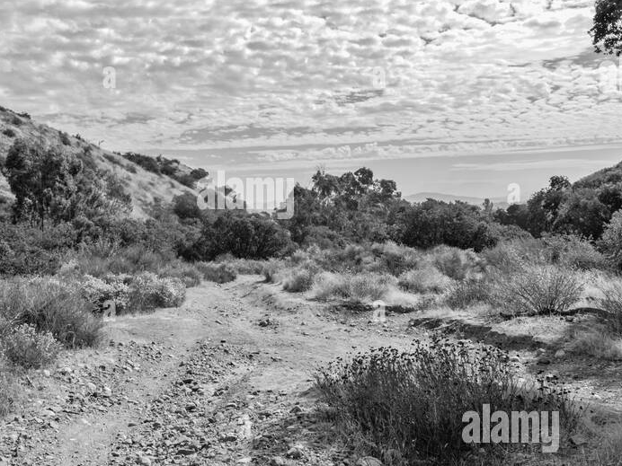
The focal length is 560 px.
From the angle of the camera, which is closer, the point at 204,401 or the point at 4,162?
the point at 204,401

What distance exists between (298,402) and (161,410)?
1.77 m

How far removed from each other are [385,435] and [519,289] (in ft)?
28.4

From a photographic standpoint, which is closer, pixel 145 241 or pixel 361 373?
pixel 361 373

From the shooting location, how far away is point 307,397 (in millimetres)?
7267

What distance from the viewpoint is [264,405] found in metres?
7.15

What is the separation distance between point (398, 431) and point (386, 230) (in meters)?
34.3

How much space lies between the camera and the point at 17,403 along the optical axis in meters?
6.18

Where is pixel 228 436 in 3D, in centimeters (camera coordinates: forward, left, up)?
(608, 93, -226)

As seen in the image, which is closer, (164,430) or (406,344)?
(164,430)

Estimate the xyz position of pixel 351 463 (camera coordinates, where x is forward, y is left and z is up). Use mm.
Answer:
(5174, -352, -2123)

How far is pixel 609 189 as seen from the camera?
3774cm

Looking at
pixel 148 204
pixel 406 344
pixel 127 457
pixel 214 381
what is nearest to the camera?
pixel 127 457

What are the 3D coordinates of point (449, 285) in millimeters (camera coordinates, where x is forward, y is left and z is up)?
(18398, -4321, -1671)

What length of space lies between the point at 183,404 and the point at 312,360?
3026 millimetres

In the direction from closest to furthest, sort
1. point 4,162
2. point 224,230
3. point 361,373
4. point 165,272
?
1. point 361,373
2. point 165,272
3. point 224,230
4. point 4,162

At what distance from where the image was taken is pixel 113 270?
1763 centimetres

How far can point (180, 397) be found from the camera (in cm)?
756

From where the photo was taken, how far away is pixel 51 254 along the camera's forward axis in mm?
15380

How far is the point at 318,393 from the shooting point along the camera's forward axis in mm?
7206

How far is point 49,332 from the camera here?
8442mm

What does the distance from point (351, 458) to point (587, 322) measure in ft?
25.2

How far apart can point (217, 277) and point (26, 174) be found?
599 inches
